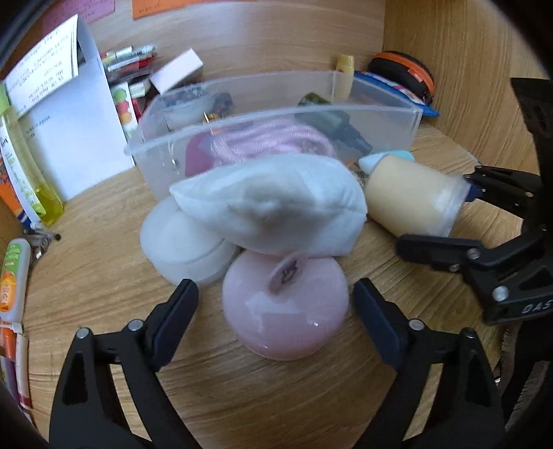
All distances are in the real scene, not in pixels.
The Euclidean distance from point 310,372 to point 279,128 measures 150 millimetres.
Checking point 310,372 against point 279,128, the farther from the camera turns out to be point 279,128.
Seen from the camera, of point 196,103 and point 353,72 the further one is point 353,72.
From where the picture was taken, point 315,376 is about 89 millimetres away.
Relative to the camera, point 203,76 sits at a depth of 284 millimetres.
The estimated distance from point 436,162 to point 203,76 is 393 millimetres.
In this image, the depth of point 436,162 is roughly 233 millimetres.
